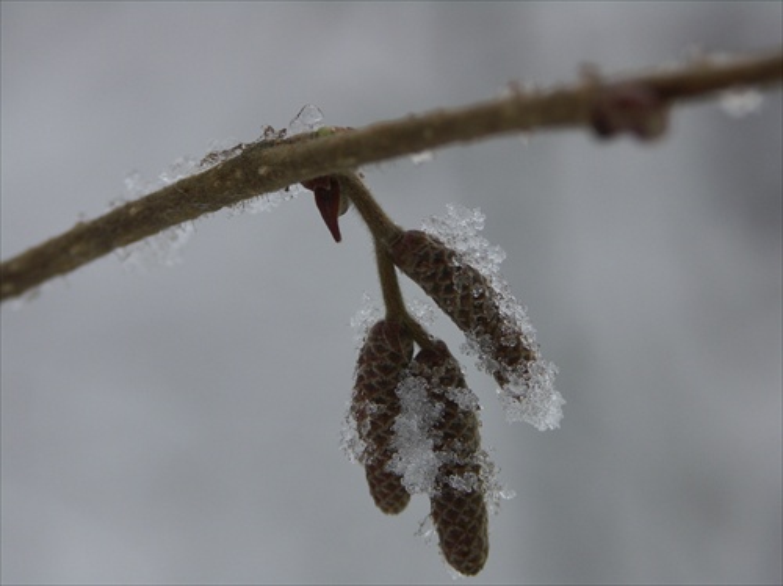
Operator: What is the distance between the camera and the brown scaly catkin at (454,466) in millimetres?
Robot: In camera coordinates, the brown scaly catkin at (454,466) has a depth of 132 millimetres.
